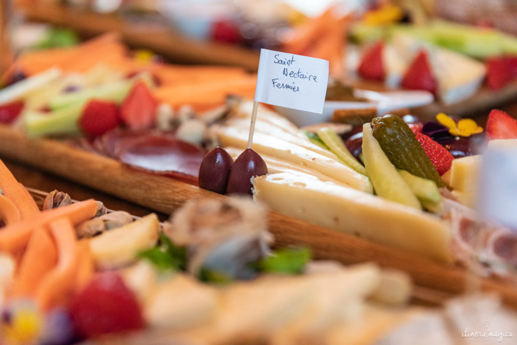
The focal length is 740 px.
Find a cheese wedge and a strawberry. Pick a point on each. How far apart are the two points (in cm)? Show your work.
Cheese wedge: at (356, 213), depth ≈ 37.4 cm
Strawberry: at (105, 306), depth ≈ 31.3 cm
Offset in the image plane ≈ 11.9 cm
Depth offset = 37.4 − 31.3 = 6.1 cm
Total distance = √(offset in the image plane² + depth offset²) = √(11.9² + 6.1²) = 13.4 cm
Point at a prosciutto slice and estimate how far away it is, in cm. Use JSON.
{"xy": [162, 155], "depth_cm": 49.5}
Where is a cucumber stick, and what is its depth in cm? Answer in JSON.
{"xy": [385, 173], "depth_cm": 40.1}
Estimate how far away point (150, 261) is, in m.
0.344
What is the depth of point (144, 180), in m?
0.475
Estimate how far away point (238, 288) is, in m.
0.332
